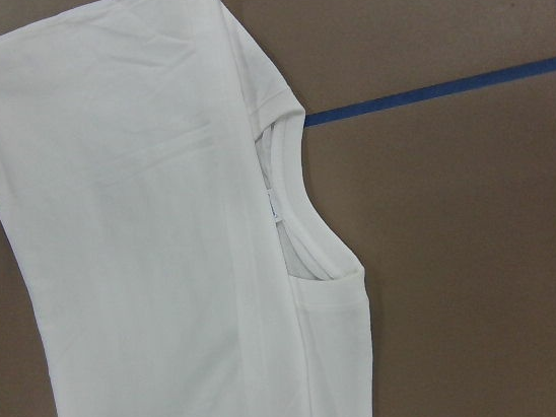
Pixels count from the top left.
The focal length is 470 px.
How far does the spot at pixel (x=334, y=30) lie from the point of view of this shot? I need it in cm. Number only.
40
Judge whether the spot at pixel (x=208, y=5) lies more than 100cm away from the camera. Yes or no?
No
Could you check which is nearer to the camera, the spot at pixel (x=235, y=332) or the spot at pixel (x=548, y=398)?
spot at pixel (x=548, y=398)
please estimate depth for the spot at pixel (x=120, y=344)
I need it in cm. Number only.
46
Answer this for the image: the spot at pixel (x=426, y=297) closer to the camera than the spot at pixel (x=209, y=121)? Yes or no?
Yes
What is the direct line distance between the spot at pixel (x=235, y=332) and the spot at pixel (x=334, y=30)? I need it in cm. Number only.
27
